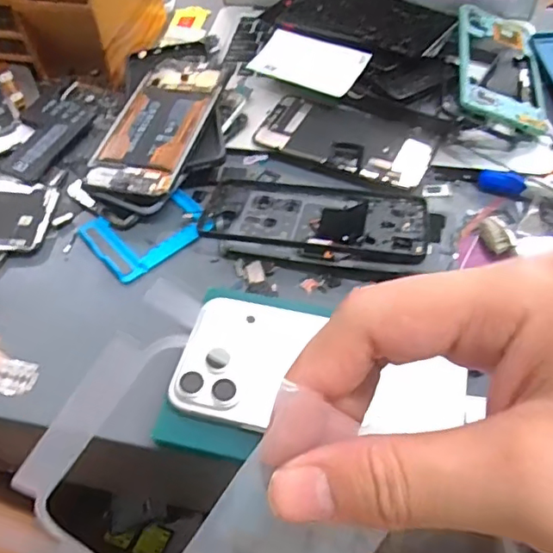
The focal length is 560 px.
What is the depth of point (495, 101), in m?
0.48
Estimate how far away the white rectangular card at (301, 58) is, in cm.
49.9
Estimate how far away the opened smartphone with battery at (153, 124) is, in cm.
44.9
